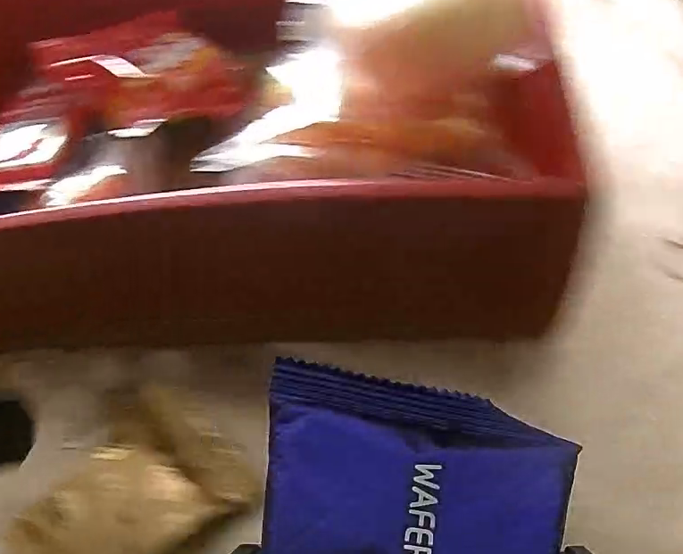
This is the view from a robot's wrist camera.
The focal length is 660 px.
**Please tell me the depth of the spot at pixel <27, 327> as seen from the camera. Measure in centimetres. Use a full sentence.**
From the viewpoint of this photo, the spot at pixel <27, 327> is 21.1 centimeters away.

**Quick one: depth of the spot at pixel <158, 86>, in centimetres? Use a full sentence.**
Seen from the camera, the spot at pixel <158, 86> lies at a depth of 24.0 centimeters.

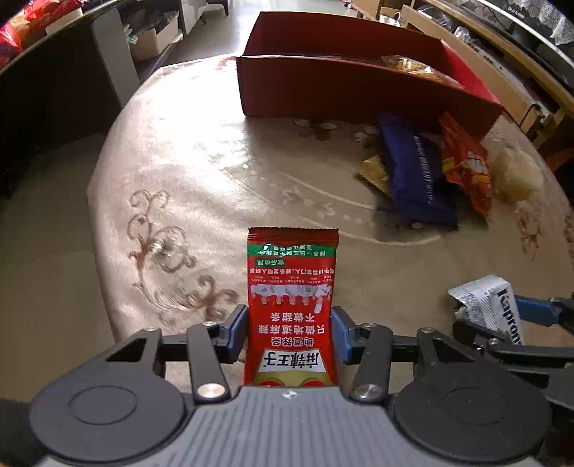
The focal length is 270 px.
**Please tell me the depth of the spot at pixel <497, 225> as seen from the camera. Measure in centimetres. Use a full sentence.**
From the viewpoint of this photo, the spot at pixel <497, 225> is 19.9 centimeters away.

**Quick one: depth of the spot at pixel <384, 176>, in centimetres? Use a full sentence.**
Seen from the camera, the spot at pixel <384, 176> lies at a depth of 19.9 centimeters.

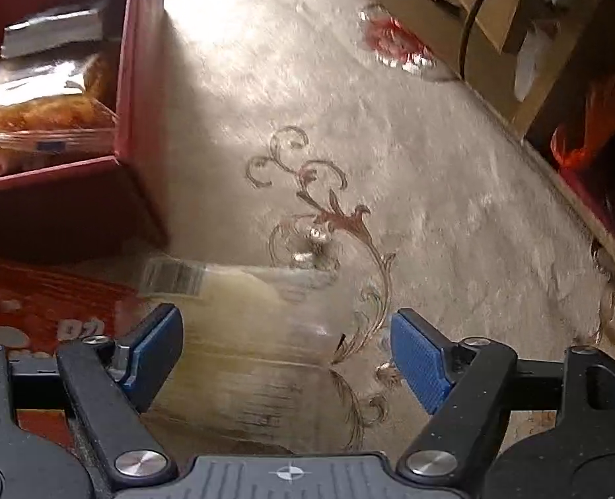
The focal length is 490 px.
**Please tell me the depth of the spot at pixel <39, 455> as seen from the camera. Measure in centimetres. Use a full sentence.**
From the viewpoint of this photo, the spot at pixel <39, 455> is 5.6 centimeters away.

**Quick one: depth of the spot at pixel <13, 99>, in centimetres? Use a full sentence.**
Seen from the camera, the spot at pixel <13, 99> lies at a depth of 18.5 centimeters.

